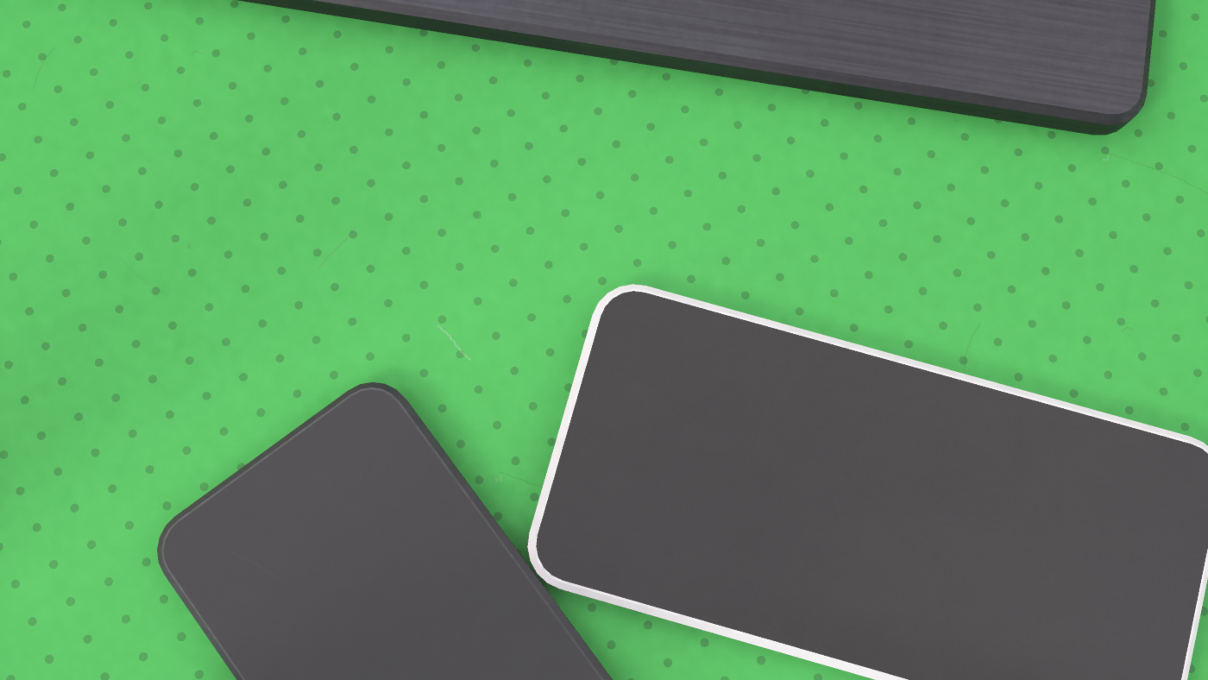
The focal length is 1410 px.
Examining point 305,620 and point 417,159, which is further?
point 417,159

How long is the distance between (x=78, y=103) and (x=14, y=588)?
121mm

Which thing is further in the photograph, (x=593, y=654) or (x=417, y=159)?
(x=417, y=159)

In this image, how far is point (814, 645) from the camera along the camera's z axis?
1.066ft

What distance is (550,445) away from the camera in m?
0.341

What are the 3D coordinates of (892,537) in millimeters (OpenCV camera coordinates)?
(67, 46, 330)

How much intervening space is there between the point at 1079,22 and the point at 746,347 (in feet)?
0.382

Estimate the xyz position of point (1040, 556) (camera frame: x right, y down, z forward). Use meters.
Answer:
(0.102, 0.050, 0.329)

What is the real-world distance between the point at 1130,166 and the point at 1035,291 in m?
0.041

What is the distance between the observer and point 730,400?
335 mm

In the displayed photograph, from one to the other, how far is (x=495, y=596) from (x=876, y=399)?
10.1 cm

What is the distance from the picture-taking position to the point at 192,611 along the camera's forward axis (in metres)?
0.326

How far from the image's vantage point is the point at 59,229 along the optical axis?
1.149 feet

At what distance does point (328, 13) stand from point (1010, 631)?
8.84 inches

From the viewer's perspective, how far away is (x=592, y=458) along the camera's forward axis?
13.09 inches

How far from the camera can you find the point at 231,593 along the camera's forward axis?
326mm

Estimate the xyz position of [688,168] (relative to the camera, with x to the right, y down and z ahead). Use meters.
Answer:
(0.021, -0.043, 0.354)

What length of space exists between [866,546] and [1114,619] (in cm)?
5.9

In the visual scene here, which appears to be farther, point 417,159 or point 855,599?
point 417,159

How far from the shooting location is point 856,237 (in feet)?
1.152

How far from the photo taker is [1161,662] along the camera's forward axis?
1.065 ft
